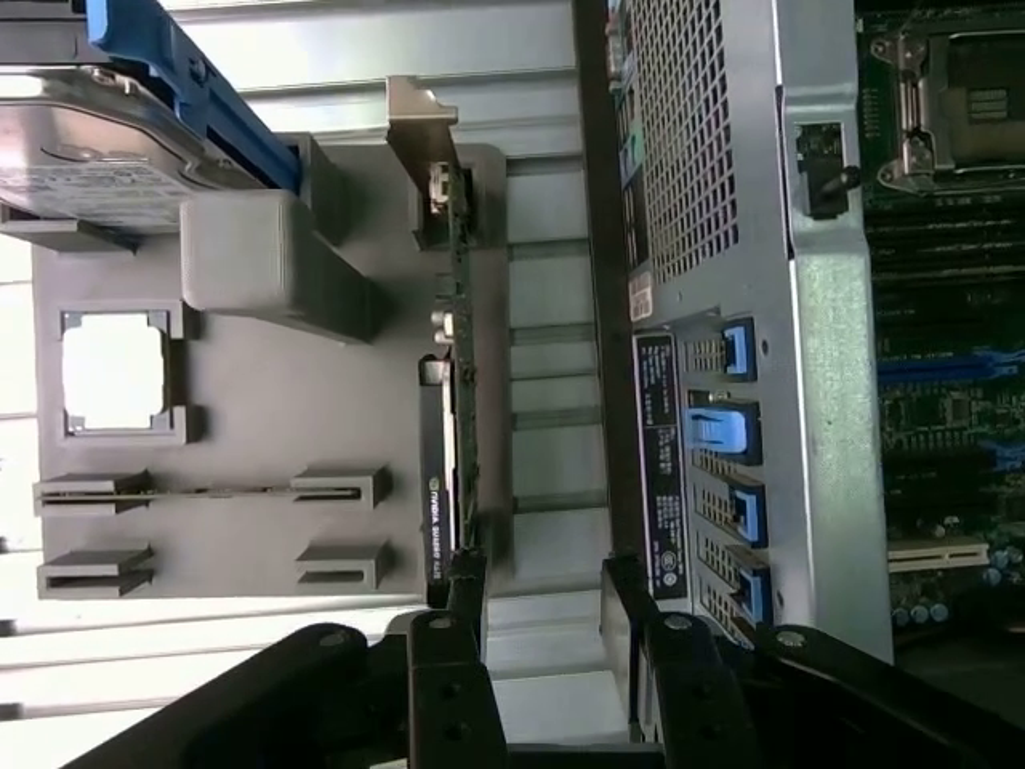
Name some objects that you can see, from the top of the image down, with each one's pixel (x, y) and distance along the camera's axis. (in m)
1. green motherboard: [942, 90]; 0.274 m
2. silver hard drive: [93, 144]; 0.174 m
3. silver computer case: [766, 303]; 0.143 m
4. CPU processor: [124, 375]; 0.274 m

